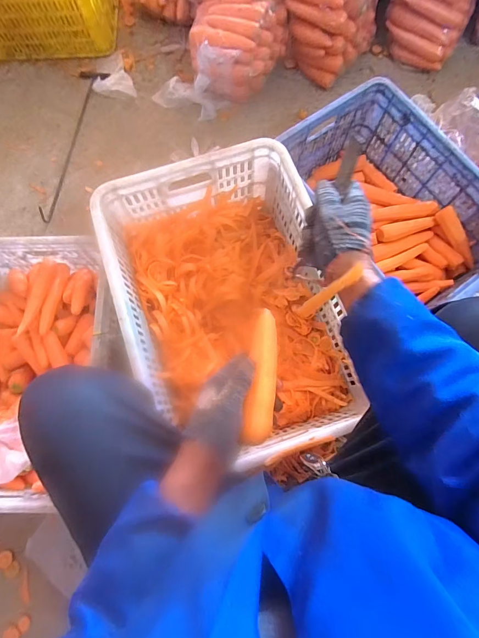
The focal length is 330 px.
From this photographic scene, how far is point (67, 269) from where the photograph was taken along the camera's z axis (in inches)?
31.31

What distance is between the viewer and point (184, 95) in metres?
1.172

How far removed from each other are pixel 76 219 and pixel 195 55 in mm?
637

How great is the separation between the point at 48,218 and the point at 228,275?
2.149 feet

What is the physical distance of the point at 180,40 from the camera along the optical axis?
4.118 feet

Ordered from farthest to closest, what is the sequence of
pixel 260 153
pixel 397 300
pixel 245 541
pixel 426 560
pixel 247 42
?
pixel 247 42, pixel 260 153, pixel 397 300, pixel 245 541, pixel 426 560

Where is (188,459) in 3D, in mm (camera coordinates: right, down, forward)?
(-54, 149, 350)

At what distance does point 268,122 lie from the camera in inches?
45.02

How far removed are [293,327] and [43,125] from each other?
112.7 centimetres

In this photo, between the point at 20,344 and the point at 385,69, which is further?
the point at 385,69

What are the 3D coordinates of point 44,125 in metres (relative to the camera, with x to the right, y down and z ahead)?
(-0.680, -0.675, 1.154)

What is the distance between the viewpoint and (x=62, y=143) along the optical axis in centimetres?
113.6

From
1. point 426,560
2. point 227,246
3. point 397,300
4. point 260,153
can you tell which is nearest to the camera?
point 426,560

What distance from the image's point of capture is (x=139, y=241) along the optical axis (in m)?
0.804

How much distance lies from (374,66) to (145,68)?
0.840m

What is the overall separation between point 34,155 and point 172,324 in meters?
0.858

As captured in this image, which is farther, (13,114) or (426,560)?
(13,114)

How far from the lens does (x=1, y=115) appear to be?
115.6 centimetres

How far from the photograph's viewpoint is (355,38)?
1.055 m

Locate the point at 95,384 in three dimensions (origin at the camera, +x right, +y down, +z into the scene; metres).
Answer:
(-0.178, 0.081, 0.410)

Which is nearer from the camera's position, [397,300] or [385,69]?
[397,300]

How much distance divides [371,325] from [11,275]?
2.732 ft

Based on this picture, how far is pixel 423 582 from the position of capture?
183 mm
